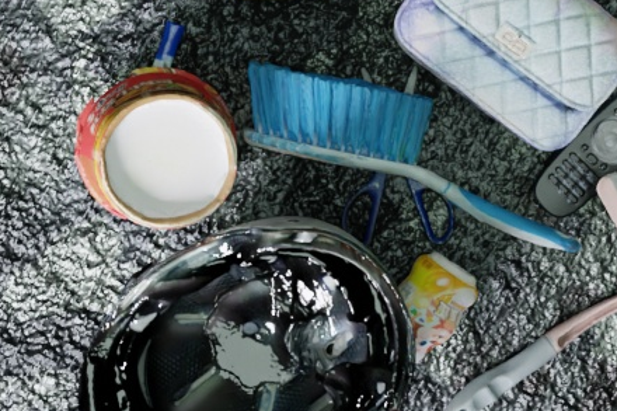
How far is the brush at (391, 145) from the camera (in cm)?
110.8
